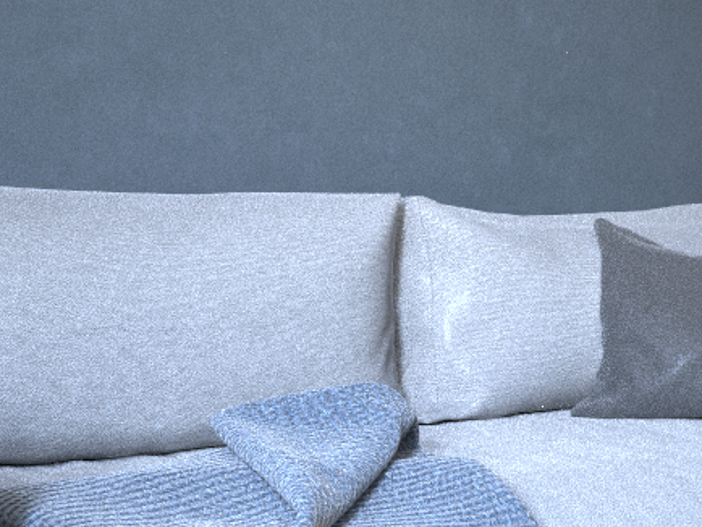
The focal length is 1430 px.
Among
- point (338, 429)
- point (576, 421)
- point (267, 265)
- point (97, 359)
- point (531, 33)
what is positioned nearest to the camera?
point (338, 429)

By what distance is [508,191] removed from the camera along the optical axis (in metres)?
2.85

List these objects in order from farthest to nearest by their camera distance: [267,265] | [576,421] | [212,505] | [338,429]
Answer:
[576,421] > [267,265] > [338,429] > [212,505]

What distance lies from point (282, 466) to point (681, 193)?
181 centimetres

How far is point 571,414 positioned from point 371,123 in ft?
2.19

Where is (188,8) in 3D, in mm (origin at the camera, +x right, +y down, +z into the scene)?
(-267, -421, 2433)

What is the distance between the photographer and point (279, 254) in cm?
212

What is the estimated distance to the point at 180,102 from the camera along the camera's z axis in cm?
243

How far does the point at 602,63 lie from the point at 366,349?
1088 millimetres

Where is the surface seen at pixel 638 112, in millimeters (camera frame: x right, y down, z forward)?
(616, -325, 3059)

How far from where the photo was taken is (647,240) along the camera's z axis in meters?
2.55

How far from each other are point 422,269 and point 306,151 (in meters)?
0.35

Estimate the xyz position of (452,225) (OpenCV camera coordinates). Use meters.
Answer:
(0.17, -0.06, 2.35)

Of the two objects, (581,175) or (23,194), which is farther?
(581,175)

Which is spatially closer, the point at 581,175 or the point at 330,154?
the point at 330,154

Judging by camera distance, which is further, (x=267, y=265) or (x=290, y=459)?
(x=267, y=265)

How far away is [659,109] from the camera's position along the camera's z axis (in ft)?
10.2

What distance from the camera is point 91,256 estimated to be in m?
1.95

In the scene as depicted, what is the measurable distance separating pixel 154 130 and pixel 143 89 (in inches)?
2.7

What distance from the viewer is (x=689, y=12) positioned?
3.14 metres

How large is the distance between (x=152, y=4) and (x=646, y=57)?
117cm

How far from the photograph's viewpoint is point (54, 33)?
2301 millimetres

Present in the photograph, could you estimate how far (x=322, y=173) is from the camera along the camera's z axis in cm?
260
